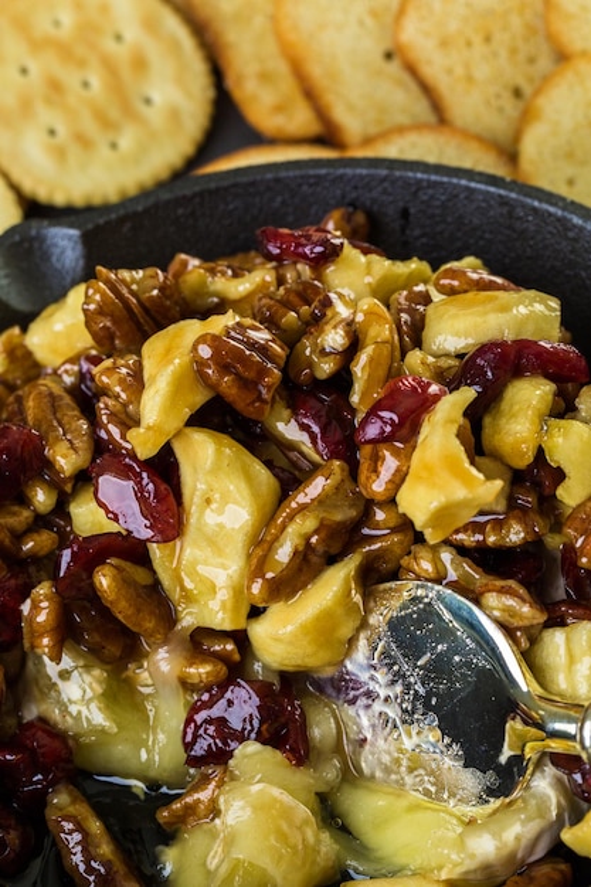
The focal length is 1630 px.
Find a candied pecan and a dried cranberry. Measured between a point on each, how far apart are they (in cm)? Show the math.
Candied pecan: at (304, 534), depth ≈ 26.0 cm
Dried cranberry: at (244, 721), depth ≈ 26.3 cm
Offset in the image plane ≈ 3.2 cm
Depth offset = 26.3 - 26.0 = 0.3 cm
Distance = √(offset in the image plane² + depth offset²) = √(3.2² + 0.3²) = 3.2 cm
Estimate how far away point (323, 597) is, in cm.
26.1
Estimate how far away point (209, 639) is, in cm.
27.0
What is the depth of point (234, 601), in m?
0.27
